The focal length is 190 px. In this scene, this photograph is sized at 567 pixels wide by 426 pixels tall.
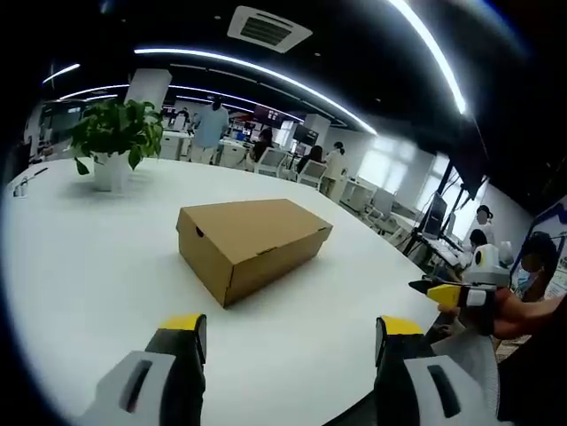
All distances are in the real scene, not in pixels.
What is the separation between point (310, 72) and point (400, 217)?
336.4 cm

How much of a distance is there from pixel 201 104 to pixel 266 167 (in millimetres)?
4493

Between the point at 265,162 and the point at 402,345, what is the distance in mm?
2803

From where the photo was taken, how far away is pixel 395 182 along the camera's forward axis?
4.128 metres

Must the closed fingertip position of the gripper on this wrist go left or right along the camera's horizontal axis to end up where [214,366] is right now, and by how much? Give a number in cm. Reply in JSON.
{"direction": "left", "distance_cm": 8.7}

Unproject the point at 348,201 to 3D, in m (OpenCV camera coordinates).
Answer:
(1.426, -0.734, 4.535)

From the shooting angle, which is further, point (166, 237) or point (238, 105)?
point (238, 105)

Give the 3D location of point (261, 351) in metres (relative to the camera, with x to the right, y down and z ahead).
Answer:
(-0.039, 0.156, 0.204)

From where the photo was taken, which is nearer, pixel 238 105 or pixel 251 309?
pixel 251 309

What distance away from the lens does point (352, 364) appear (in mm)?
219

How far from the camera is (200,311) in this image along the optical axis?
0.730ft

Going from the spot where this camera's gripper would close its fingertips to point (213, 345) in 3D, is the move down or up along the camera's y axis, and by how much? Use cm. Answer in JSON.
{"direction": "down", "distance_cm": 9.2}

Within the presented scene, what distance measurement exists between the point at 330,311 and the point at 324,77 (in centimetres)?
428.1

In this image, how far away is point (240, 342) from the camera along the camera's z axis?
0.207 metres

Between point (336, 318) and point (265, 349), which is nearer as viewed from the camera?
point (265, 349)

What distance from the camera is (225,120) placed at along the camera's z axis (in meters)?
2.256

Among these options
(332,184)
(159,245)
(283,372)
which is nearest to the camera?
(283,372)

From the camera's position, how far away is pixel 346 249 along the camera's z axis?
584 mm

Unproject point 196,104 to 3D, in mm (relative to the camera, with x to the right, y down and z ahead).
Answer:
(-3134, -4137, 4463)

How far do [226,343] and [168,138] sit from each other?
10.489ft

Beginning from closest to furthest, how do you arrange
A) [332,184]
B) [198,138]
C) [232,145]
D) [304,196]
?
[304,196] < [198,138] < [232,145] < [332,184]

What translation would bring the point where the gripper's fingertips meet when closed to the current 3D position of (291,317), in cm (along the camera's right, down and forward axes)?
(0.2, 8.7, 15.2)

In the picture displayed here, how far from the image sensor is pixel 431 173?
134.65 inches

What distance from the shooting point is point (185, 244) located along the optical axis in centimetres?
27.8

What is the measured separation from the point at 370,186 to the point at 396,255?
4282mm

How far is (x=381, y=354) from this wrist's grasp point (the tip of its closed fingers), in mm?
72

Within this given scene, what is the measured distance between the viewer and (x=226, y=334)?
20.9cm
